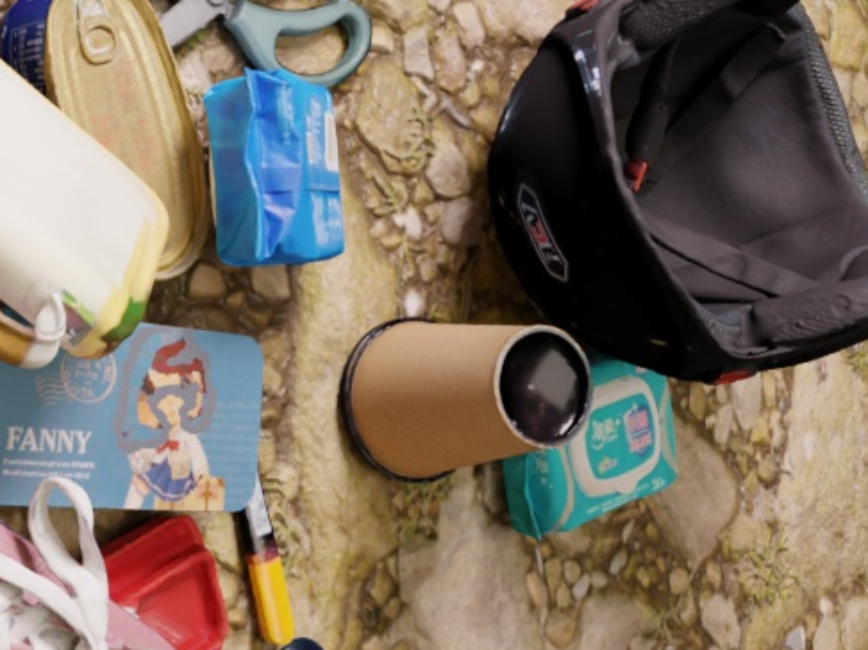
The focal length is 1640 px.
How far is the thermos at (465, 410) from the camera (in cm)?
86.9
